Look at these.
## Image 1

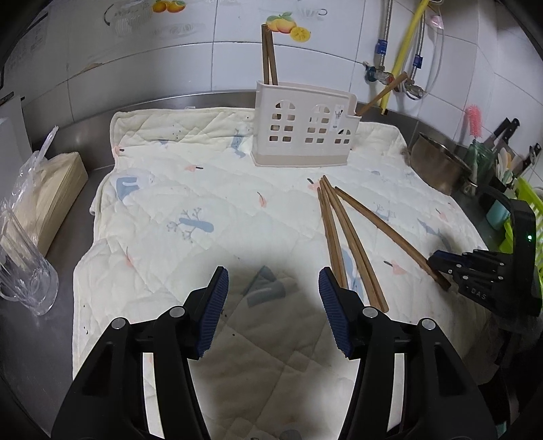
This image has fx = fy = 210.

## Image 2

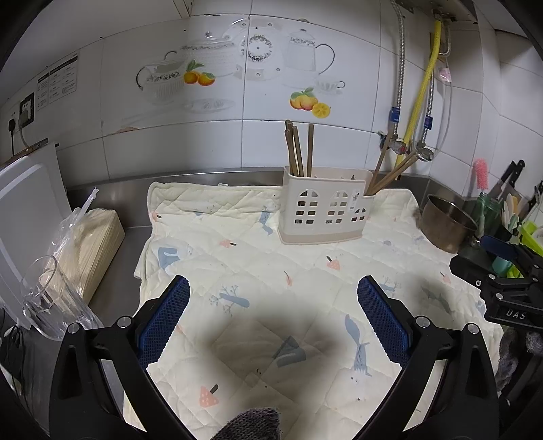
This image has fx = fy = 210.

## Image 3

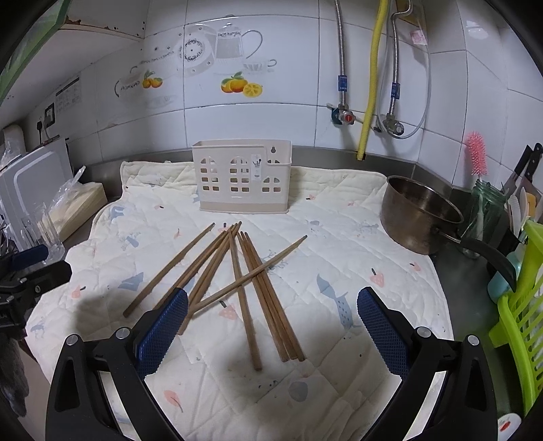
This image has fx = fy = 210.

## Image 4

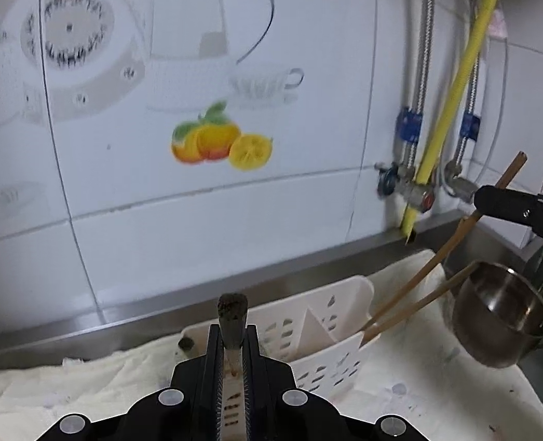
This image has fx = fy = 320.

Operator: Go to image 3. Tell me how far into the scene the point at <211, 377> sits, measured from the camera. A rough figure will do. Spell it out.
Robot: Seventeen centimetres.
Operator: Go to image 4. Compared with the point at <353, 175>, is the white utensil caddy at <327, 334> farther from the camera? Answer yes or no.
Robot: No.
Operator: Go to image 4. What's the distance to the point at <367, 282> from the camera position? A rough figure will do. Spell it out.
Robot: Thirty-two centimetres.
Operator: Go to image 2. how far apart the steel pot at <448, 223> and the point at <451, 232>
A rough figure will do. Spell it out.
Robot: Three centimetres.
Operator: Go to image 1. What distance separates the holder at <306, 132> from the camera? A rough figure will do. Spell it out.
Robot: Thirty-two centimetres.
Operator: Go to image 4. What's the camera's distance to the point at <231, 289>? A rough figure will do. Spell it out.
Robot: Thirty-five centimetres.
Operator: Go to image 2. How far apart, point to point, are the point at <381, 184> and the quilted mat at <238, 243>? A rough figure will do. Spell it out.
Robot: Thirty-one centimetres.
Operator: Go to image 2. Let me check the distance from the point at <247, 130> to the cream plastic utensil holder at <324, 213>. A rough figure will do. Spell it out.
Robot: Twenty-four centimetres.
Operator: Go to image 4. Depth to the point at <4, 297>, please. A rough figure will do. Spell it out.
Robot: Twenty-three centimetres.
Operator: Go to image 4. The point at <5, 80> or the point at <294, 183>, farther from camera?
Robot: The point at <294, 183>.
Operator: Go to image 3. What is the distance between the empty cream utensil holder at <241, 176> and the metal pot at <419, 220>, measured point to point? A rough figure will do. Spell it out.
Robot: Thirty-four centimetres.
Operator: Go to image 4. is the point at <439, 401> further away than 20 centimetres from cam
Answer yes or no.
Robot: Yes.
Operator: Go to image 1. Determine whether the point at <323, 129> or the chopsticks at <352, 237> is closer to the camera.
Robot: The chopsticks at <352, 237>.
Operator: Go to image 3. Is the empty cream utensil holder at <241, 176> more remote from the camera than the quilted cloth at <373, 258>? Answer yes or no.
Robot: Yes.
